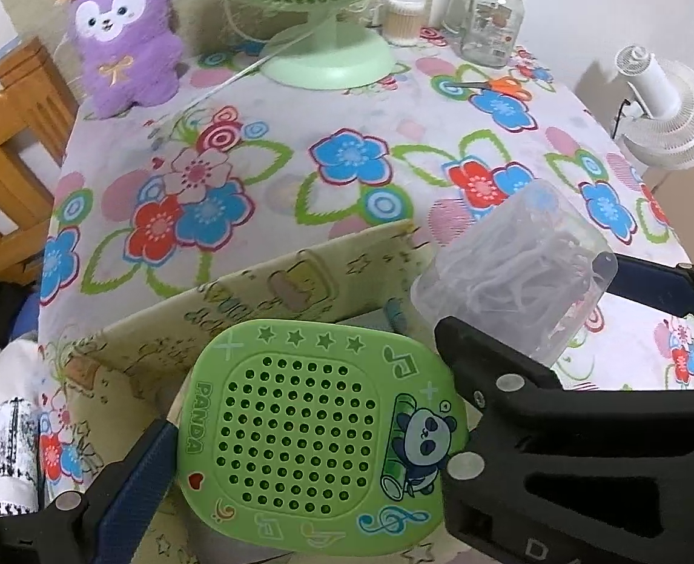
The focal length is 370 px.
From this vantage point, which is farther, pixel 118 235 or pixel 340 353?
pixel 118 235

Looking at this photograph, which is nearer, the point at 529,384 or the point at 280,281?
the point at 529,384

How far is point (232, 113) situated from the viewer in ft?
1.22

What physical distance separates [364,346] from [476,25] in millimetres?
491

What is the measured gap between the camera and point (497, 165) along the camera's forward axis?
1.138 ft

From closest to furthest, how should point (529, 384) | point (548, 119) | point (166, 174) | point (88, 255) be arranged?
1. point (529, 384)
2. point (88, 255)
3. point (166, 174)
4. point (548, 119)

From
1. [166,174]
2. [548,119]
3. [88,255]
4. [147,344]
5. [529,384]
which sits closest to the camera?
[529,384]

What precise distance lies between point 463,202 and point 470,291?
21.7 cm

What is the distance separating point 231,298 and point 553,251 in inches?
5.80

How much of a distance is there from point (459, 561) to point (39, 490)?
494 mm

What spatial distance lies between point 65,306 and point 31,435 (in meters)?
0.25

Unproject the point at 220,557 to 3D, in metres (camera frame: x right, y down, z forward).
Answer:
(-0.079, 0.174, 0.180)

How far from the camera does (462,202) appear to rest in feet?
1.05

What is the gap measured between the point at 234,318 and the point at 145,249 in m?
0.16

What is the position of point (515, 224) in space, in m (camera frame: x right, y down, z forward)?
(0.070, -0.025, 0.142)

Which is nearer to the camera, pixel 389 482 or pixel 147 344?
pixel 389 482

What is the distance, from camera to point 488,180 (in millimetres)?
336

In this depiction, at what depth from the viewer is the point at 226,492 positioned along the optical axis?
0.09 metres

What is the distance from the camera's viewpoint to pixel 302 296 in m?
0.20

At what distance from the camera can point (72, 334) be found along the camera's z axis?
25.0cm

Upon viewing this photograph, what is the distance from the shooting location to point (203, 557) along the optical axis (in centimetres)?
17.8

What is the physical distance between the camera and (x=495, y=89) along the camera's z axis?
16.33 inches

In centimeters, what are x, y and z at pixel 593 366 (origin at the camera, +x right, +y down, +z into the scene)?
(20.8, 6.4, 25.6)
